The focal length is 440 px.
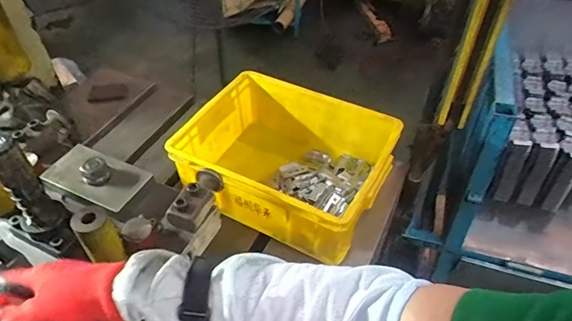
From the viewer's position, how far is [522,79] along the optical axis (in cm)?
130.5

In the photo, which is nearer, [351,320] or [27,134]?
[351,320]

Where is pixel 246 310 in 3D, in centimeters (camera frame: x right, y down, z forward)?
(-3.3, 12.5, 36.4)

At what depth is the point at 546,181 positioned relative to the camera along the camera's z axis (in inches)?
43.26

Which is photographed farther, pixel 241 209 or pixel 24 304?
pixel 241 209

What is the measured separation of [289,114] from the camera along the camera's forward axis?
925 millimetres

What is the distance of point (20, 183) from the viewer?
1.693 feet

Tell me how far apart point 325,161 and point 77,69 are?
1671 mm

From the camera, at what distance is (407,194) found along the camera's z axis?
0.909 meters

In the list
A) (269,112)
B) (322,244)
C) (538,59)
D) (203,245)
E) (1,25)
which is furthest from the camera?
(538,59)

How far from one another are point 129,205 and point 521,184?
960 millimetres

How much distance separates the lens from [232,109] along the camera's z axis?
87.7cm

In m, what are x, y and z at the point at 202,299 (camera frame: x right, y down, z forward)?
(-0.072, 0.120, 0.375)

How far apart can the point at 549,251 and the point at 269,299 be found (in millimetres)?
965

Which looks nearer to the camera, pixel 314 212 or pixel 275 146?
pixel 314 212

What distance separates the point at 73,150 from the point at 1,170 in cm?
19.6

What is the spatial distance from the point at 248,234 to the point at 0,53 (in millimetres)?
565

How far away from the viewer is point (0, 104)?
871 mm

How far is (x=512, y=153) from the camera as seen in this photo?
1.052m

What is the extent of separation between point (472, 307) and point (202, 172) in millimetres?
432

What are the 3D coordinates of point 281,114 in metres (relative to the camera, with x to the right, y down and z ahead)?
(-0.009, -0.099, 0.938)

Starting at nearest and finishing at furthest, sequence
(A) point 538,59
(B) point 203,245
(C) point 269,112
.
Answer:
(B) point 203,245, (C) point 269,112, (A) point 538,59

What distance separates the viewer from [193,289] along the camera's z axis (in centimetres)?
37.7
